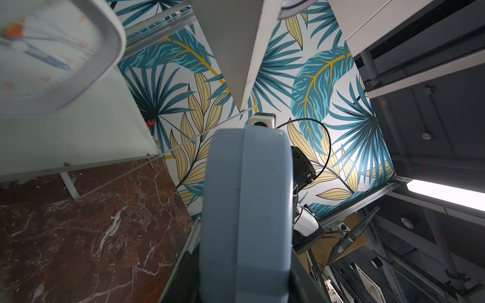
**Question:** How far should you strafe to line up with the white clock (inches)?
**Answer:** left by 4.2 inches

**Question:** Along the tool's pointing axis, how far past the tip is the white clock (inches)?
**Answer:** approx. 2.2 inches

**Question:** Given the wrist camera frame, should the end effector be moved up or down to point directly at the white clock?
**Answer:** up

